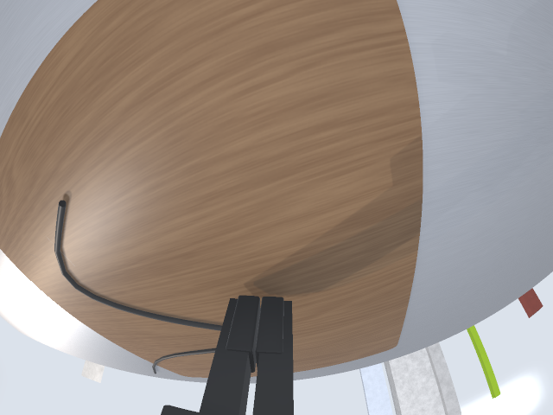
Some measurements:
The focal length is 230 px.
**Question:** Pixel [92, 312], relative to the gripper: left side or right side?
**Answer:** From what I can see, left.

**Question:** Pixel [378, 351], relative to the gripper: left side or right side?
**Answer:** From what I can see, right.

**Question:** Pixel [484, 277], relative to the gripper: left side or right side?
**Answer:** From what I can see, right.

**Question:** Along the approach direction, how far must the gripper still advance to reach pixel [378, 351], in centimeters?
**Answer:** Approximately 5.7 cm.

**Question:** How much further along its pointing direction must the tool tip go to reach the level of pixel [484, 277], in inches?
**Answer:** Around 1.2 in forward.

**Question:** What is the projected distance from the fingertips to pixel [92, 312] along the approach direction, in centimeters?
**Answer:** 0.9 cm or so.

